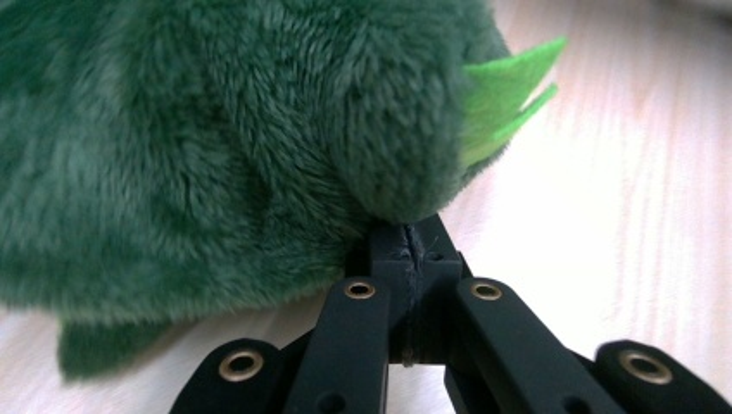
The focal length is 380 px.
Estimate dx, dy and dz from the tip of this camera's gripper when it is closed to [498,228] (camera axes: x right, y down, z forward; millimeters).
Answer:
(36, 1, 18)

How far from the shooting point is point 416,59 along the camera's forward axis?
77 millimetres

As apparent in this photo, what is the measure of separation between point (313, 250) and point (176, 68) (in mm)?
47

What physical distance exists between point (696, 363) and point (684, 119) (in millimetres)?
110

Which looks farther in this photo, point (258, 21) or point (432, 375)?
point (432, 375)

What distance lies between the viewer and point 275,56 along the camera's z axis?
0.072m

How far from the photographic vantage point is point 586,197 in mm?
141

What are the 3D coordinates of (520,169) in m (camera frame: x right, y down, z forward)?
(0.060, -0.014, 0.143)

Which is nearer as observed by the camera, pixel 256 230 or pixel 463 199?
pixel 256 230

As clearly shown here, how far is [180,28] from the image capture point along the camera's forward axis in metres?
0.071

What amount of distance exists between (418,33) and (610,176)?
116 mm

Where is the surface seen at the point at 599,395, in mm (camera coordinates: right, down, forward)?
(30, 24, 47)

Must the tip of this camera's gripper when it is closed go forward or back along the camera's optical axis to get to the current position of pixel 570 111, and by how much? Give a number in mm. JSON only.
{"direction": "forward", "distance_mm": 49}

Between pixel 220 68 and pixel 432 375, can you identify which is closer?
pixel 220 68

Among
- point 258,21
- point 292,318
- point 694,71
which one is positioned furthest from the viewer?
point 694,71

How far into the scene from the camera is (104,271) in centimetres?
8.1

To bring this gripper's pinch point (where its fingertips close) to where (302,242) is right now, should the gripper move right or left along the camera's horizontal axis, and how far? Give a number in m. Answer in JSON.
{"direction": "left", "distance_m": 0.025}

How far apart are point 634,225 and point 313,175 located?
5.00 inches

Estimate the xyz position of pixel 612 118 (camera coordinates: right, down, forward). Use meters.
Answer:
(0.109, -0.039, 0.163)

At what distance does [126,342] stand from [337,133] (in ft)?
0.222

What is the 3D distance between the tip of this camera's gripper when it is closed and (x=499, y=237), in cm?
4.0

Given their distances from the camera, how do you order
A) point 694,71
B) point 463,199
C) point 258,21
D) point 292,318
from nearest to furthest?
1. point 258,21
2. point 292,318
3. point 463,199
4. point 694,71

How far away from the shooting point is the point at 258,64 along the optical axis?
2.84 inches

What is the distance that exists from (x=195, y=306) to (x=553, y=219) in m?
0.119

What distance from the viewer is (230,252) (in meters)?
0.084

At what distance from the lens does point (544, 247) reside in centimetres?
12.9

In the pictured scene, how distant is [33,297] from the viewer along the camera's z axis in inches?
3.12
